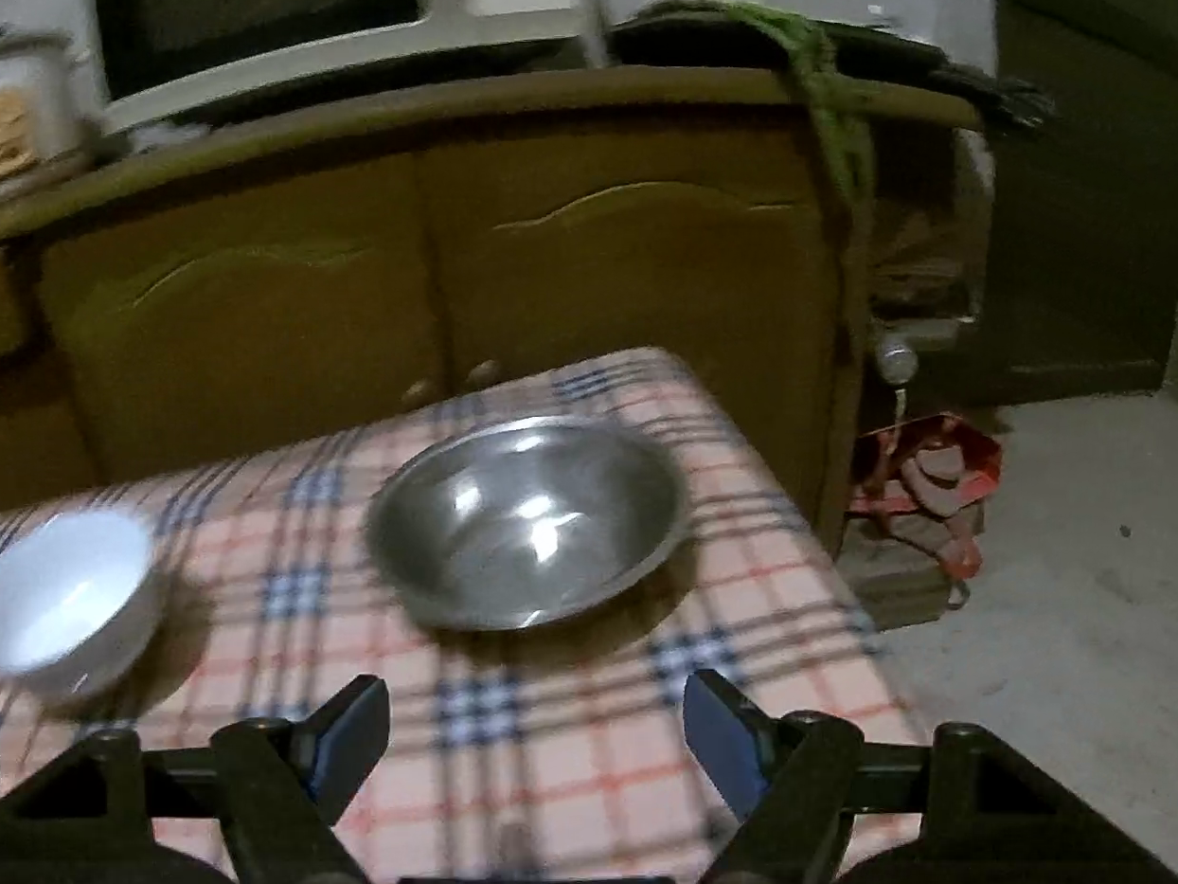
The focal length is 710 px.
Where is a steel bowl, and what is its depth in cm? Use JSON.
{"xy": [528, 521], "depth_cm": 40.3}
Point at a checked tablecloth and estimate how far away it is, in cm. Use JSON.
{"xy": [531, 763], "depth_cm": 28.4}
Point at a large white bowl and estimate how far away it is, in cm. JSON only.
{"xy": [62, 598], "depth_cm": 35.2}
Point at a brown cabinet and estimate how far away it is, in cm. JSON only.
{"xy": [390, 279], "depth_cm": 56.8}
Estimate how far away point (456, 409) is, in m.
0.551
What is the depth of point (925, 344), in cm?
72.6
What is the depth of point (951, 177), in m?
0.937
